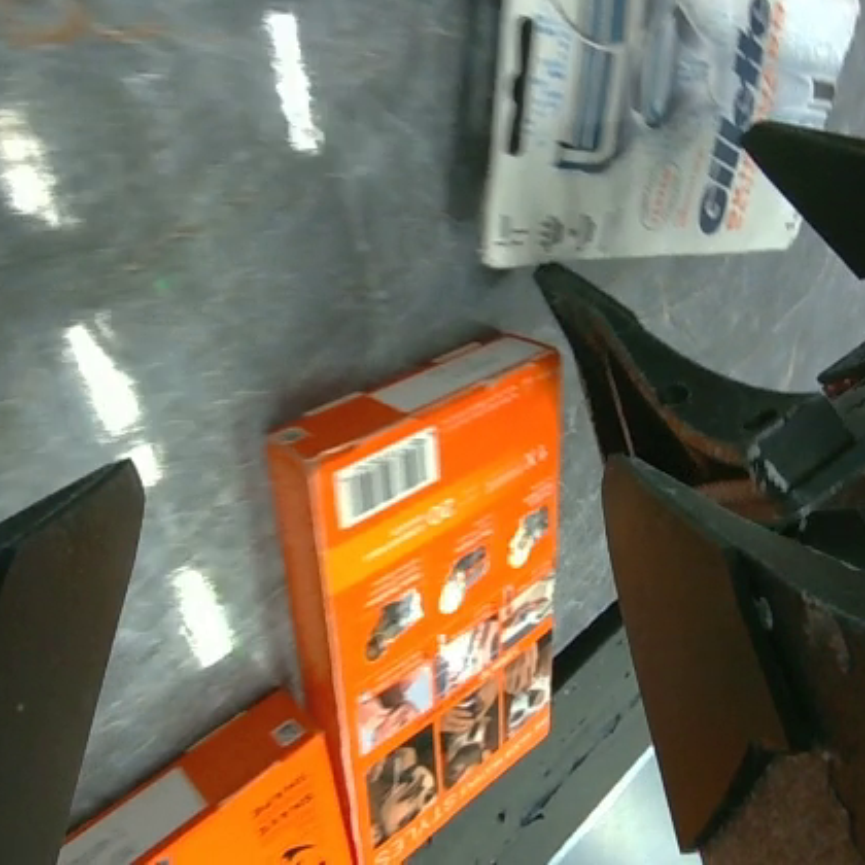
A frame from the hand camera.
So, is the Gillette blister pack currently right of my fingers? Format: JSON
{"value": true}
gripper goes 2 cm forward, fingertips short of the box at pixel (414,485)? Format: JSON
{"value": true}
Look at the Gillette blister pack: is the box at pixel (414,485) to its left or its right in the photo? Format: JSON
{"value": "left"}
Picture-wise, is the Gillette blister pack up or down from the box at pixel (414,485)? Format: JSON
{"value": "up"}
